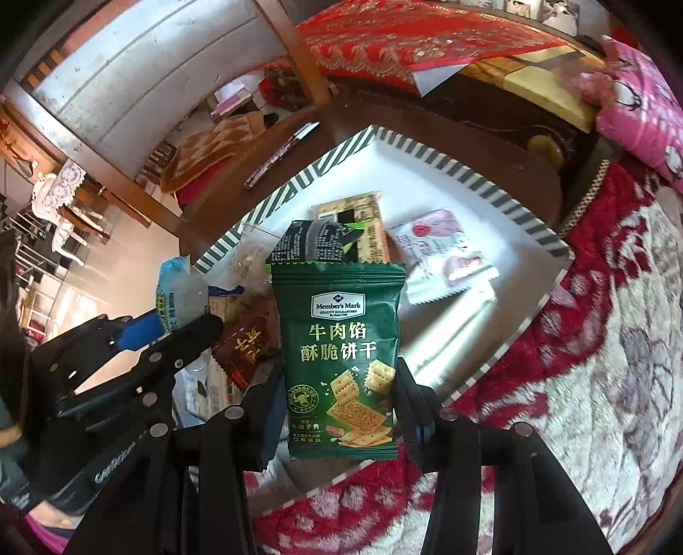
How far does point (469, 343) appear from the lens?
145mm

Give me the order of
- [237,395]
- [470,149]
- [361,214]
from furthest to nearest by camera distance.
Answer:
[470,149] > [361,214] > [237,395]

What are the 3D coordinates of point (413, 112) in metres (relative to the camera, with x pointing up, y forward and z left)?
(0.243, 0.278, -0.102)

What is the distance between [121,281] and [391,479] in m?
1.800

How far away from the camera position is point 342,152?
0.780 ft

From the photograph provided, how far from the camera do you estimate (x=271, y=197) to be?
0.761ft

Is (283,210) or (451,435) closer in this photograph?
(451,435)

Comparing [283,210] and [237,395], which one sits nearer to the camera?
[237,395]

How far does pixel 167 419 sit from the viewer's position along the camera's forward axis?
0.253ft

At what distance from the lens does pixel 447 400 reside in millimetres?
124

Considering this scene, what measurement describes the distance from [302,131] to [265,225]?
181 mm

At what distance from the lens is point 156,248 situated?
3.863 ft

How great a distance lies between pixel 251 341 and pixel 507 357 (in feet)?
0.626

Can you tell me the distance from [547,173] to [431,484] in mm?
310

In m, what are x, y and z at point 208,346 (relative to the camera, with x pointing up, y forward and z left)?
(-0.029, 0.135, 0.073)

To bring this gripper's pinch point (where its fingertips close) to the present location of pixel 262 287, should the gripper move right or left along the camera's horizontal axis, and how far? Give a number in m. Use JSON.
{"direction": "left", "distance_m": 0.057}

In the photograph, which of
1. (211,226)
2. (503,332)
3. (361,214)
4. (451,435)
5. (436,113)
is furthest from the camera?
(436,113)

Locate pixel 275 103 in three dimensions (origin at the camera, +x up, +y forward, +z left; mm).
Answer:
(1129, 1221, 368)

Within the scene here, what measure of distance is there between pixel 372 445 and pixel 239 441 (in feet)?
0.199

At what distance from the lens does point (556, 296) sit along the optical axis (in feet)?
0.534

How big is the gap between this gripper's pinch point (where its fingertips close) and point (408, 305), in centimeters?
6.4

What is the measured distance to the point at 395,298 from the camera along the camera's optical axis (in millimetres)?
103

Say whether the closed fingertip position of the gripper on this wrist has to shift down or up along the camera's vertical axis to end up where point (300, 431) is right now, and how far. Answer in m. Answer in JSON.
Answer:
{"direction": "down", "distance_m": 0.023}

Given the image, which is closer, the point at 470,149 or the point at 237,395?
the point at 237,395

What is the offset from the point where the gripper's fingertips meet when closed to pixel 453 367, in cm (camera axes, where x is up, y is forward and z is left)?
(-0.7, 1.2, -6.8)

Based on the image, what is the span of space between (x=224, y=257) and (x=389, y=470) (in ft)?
0.805

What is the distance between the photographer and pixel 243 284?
195 millimetres
